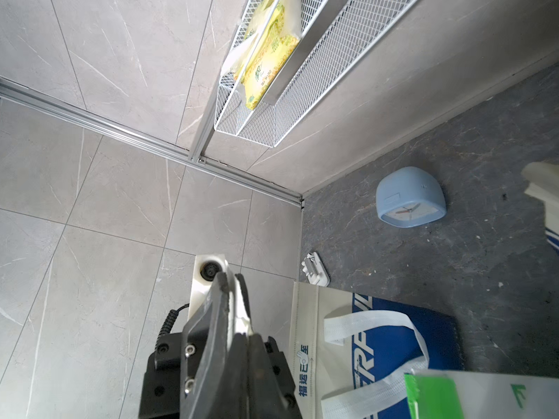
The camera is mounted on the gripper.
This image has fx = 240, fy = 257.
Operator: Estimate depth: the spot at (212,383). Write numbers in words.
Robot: ten centimetres
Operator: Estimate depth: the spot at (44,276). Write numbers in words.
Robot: fifty centimetres
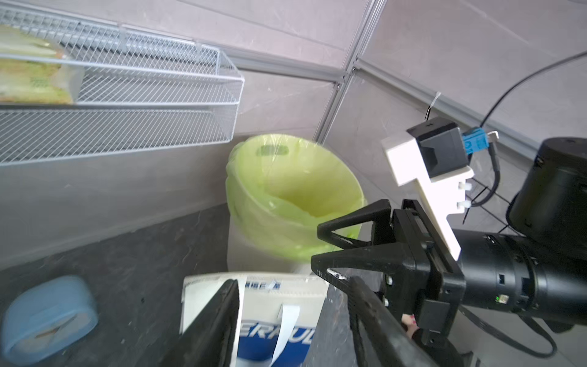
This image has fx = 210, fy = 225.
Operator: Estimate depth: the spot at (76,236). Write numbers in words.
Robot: forty-seven centimetres
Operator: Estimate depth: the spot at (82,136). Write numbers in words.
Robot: thirty-two centimetres
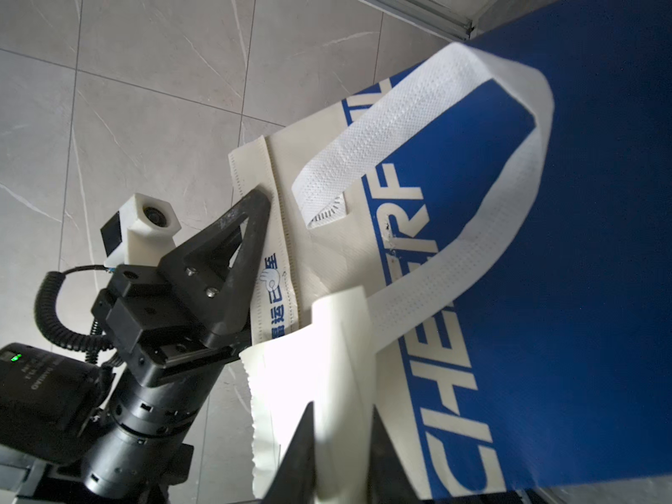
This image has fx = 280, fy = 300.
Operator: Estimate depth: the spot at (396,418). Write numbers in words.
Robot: thirteen centimetres
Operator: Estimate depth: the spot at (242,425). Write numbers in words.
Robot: fifty-eight centimetres
